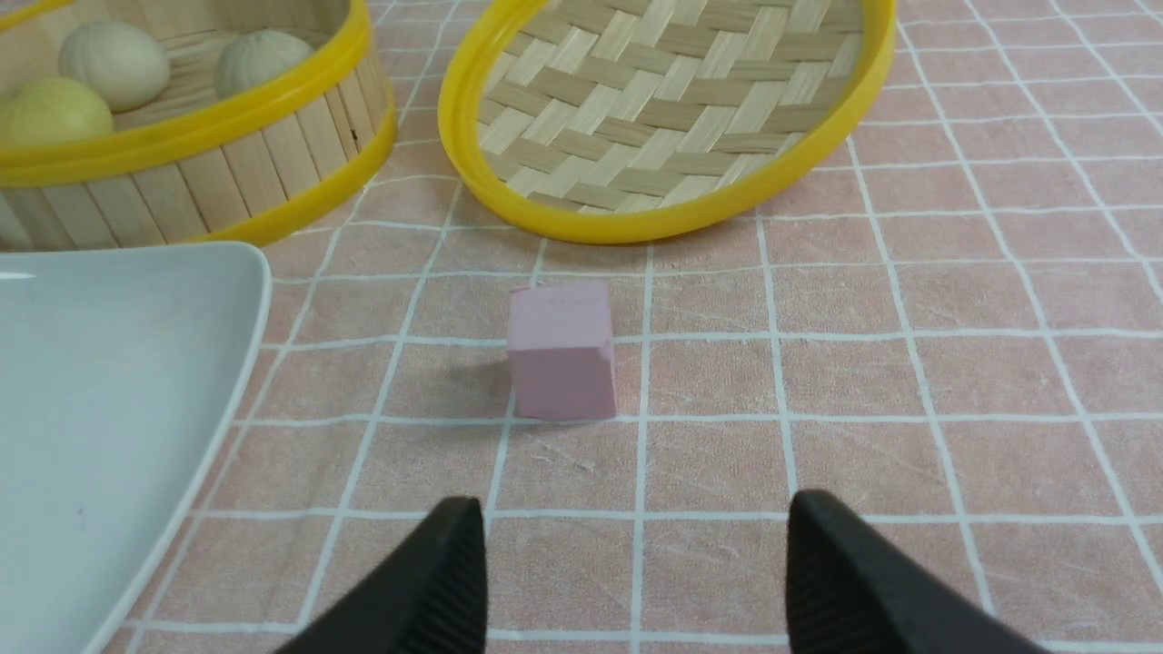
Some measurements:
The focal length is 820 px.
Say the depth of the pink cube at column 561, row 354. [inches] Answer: About 10.6 inches.
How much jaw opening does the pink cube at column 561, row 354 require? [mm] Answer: About 35 millimetres.
